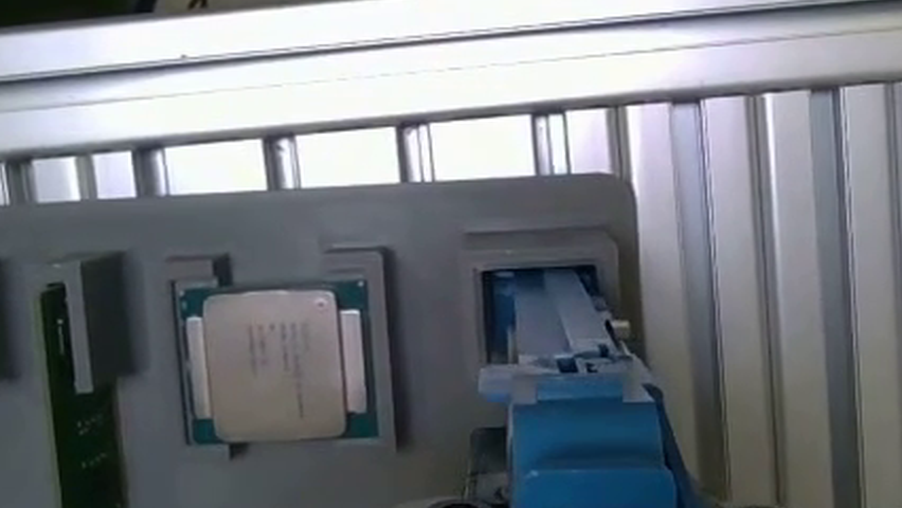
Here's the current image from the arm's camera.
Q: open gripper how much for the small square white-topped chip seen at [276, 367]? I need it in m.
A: 0.037
